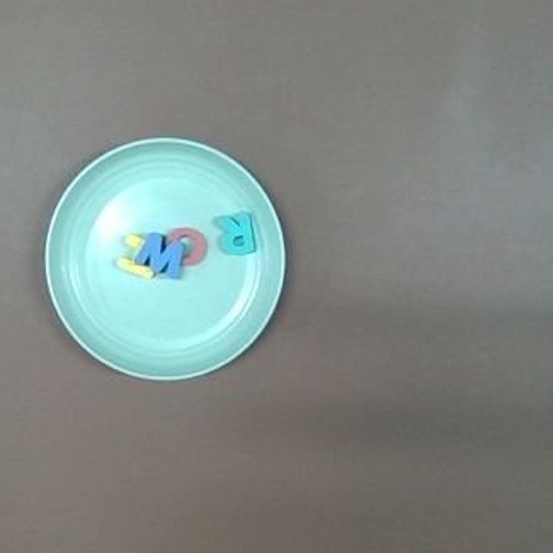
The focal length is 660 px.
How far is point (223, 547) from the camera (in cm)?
63.2
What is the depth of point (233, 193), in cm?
55.5
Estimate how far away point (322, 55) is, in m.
0.543
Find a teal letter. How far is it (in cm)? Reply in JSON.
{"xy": [235, 235], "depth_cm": 56.0}
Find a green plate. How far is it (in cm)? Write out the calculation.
Pixel: (89, 295)
Edge pixels: (165, 138), (165, 380)
Span in pixels = 380 - 138 = 242 px
True span: about 20.0 cm
Distance = focal length * true span / span in pixels = 660 * 20.0 / 242 = 54.5 cm
